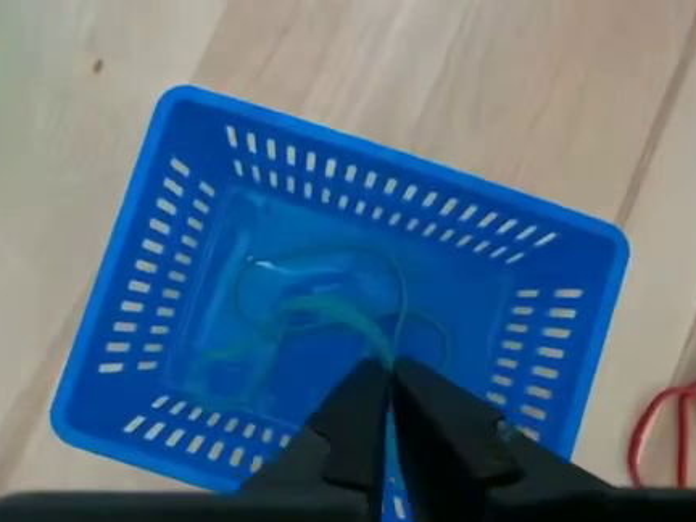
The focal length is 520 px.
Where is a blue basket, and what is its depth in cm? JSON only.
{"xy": [303, 244], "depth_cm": 21.1}
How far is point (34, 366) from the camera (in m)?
0.205
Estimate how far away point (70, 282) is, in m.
0.207
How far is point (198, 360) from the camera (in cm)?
20.6
